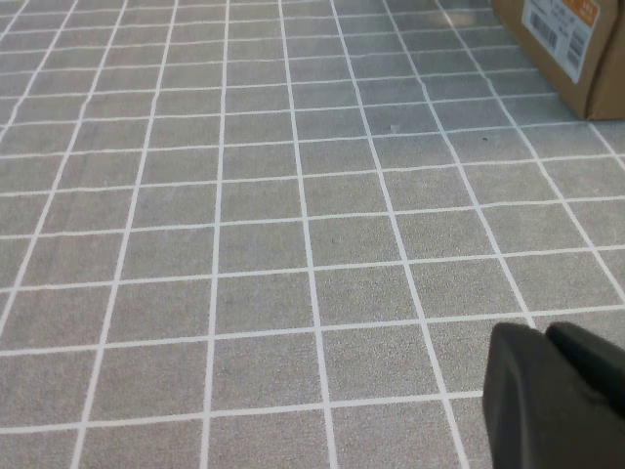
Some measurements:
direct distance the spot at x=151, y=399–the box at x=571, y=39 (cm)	35.9
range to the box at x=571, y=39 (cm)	41.0
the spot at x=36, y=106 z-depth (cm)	44.0
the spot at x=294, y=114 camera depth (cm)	42.1
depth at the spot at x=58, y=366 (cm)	26.6
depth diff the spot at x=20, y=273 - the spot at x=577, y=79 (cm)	-9.5
